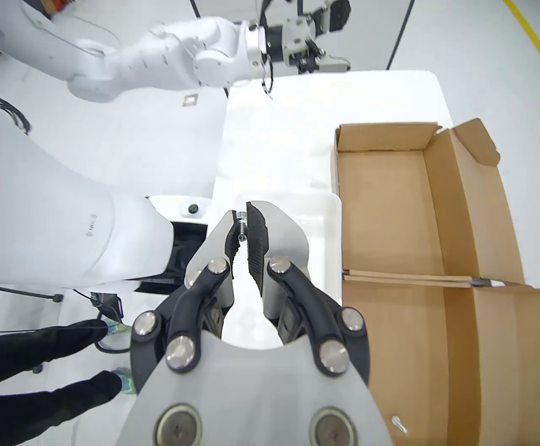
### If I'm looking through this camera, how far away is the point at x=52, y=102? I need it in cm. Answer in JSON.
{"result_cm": 198.1}

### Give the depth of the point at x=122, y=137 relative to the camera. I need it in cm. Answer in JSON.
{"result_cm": 160.4}

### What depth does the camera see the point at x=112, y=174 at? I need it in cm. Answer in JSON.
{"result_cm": 150.3}

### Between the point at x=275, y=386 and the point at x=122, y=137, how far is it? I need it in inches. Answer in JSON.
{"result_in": 79.4}

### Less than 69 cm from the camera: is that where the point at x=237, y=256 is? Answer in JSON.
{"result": true}

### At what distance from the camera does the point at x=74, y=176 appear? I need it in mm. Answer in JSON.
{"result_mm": 335}

